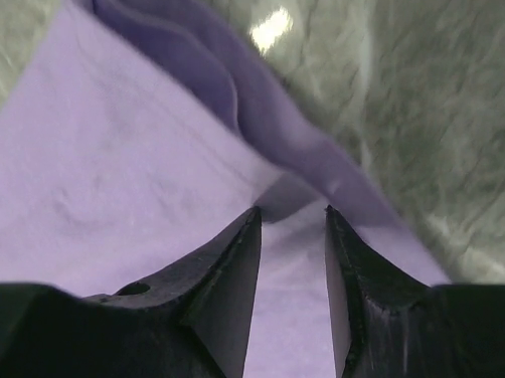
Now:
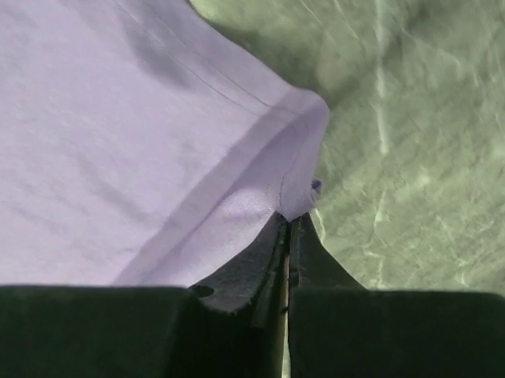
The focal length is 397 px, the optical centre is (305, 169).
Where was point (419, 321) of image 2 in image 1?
on the gripper
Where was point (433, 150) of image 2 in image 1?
out of view
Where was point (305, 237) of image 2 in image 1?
on the gripper
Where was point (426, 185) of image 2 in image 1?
out of view
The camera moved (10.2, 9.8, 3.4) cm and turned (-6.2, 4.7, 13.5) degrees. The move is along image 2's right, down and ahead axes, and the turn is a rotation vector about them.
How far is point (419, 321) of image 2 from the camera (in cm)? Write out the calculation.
Match in image 1: it moves with the camera, so can't triangulate
Estimated depth ≈ 3.2 cm
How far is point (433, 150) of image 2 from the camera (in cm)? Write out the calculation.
Match in image 1: out of view, so can't triangulate
Estimated depth ≈ 18.1 cm
